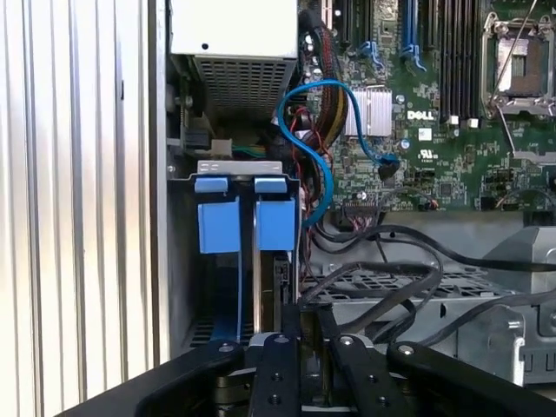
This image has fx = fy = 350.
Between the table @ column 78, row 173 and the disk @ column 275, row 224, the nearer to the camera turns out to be the disk.
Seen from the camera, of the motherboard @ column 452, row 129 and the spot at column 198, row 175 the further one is the motherboard @ column 452, row 129.
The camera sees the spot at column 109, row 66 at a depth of 31 centimeters.
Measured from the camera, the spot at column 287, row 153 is 25 centimeters away.
